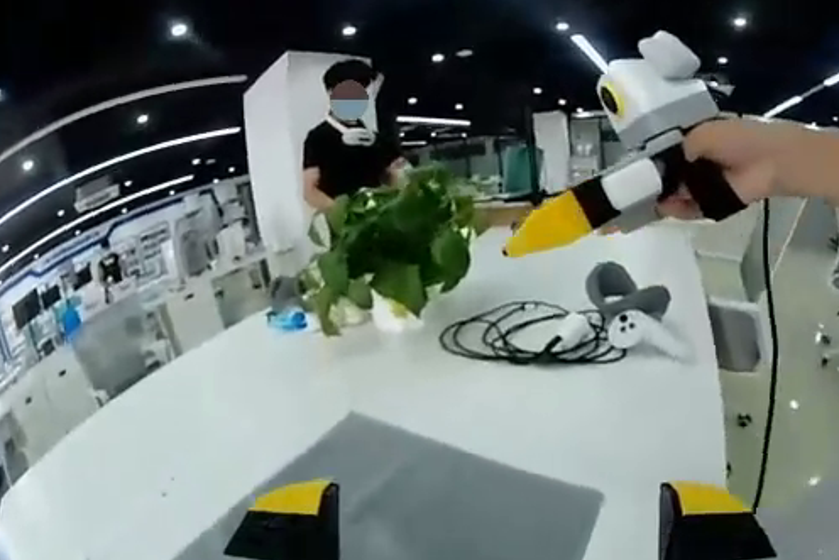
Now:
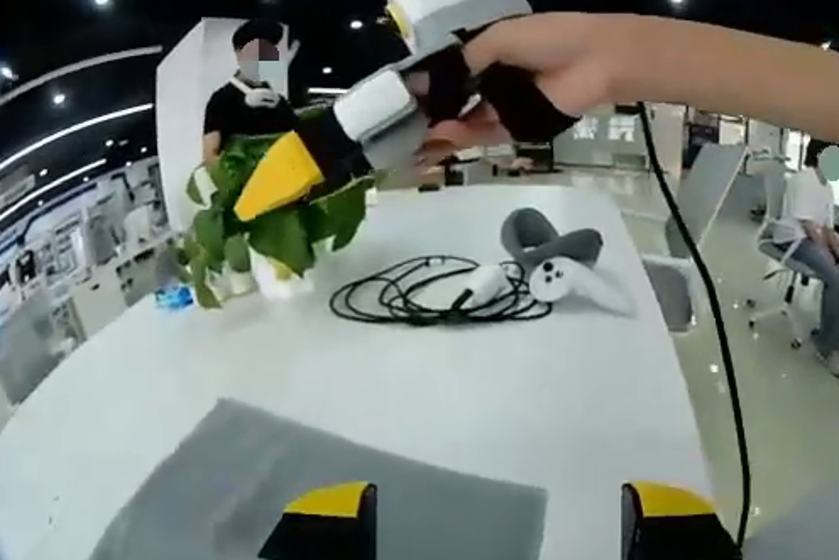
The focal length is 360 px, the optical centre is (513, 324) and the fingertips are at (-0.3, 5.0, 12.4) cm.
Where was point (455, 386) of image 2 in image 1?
[545, 414]
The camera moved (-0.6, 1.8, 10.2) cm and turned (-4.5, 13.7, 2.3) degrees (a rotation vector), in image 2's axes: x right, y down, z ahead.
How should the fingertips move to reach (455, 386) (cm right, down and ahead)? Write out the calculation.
Match in image 1: (545, 414)
Lens distortion: small
With the camera's turn undone = (545, 414) rotated by (4.5, -13.7, -2.3) degrees = (462, 385)
Disparity in x = 462 - 455 = 7 px, too small to triangulate
Depth: about 32.1 cm
Right of the camera: about -5.2 cm
Down from the camera: about 5.7 cm
Offset = (right, down, depth) - fingertips = (-5.2, 5.7, 32.1) - (-0.3, 5.0, 12.4) = (-4.9, 0.7, 19.7) cm
If I closed now, would that point be between the fingertips? no
